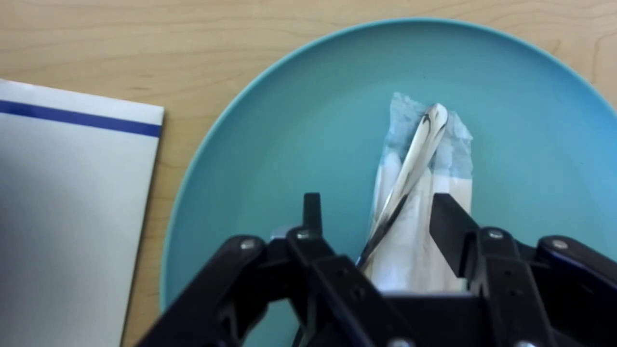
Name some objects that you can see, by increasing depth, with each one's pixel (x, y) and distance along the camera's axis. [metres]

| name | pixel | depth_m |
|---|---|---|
| white paper envelope | [76, 169] | 0.175 |
| silver metal spoon | [429, 132] | 0.186 |
| teal plate | [544, 143] | 0.202 |

